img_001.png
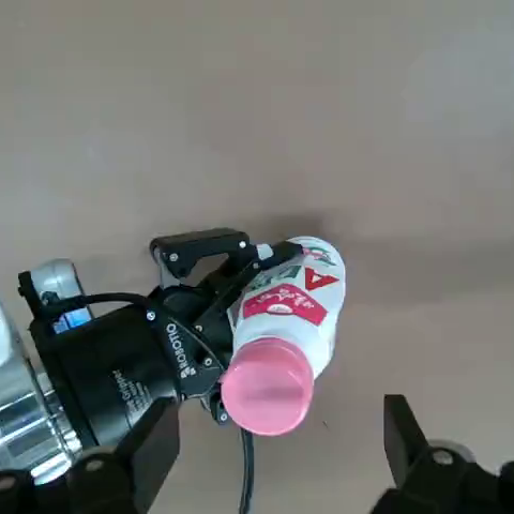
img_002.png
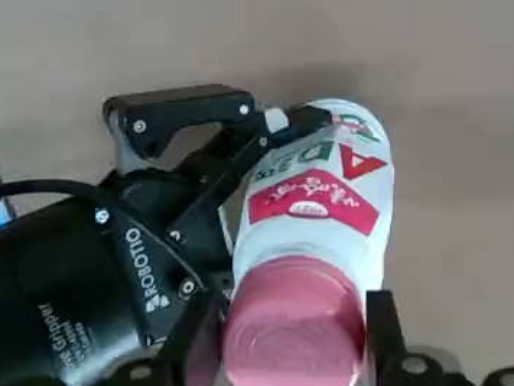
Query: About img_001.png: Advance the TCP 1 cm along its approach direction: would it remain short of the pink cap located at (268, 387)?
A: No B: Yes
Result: B
